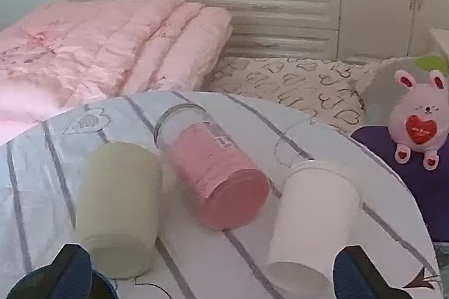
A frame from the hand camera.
Input: Is the measured width of the pink cup at (x=226, y=187) above 3 cm?
Output: Yes.
Input: Which direction, right or left, gets the white paper cup at (x=319, y=204) over to the pink cup at (x=226, y=187)?
Output: left
